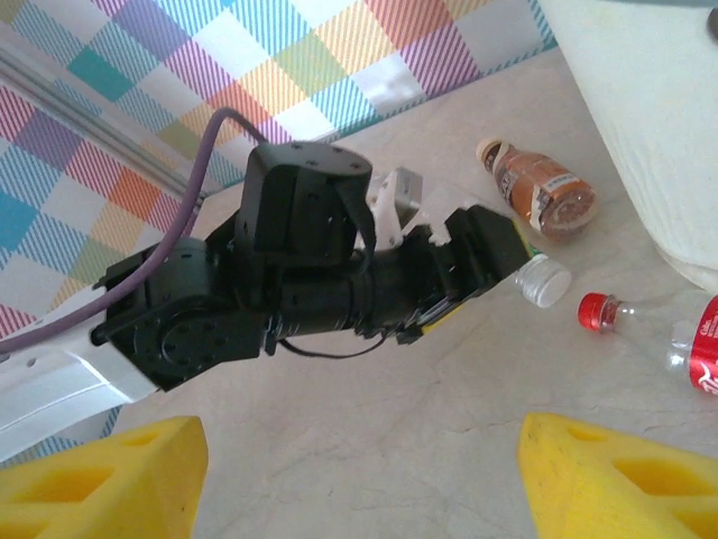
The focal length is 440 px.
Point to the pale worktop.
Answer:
[449, 449]

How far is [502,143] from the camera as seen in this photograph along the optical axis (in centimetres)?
47.9

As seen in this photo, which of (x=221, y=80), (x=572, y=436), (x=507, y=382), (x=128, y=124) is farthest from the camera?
(x=128, y=124)

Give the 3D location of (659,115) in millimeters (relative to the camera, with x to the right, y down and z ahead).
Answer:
(129, -66, 184)

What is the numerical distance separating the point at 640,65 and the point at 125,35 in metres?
0.753

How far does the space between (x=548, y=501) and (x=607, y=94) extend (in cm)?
18.9

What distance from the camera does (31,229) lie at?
2.519ft

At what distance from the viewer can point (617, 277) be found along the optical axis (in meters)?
0.373

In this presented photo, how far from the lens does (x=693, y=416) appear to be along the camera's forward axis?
30.0cm

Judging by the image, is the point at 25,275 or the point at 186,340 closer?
the point at 186,340

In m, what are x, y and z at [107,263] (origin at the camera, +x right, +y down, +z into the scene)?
(-0.485, -0.015, 0.861)

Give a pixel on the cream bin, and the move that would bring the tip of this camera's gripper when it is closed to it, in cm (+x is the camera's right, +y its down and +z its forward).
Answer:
(640,124), offset (12.9, -10.2, 10.7)

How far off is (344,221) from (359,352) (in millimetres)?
284

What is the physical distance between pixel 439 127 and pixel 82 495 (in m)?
0.610

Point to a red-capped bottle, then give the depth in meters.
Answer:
[634, 331], 0.346 meters

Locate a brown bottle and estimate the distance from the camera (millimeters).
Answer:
(541,193), 386 millimeters

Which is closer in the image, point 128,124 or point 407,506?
point 407,506

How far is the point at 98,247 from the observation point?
2.796 ft

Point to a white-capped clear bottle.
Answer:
(541, 281)

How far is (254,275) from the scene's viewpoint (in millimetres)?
249

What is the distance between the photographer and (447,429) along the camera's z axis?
40.2cm

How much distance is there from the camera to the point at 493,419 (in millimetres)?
381
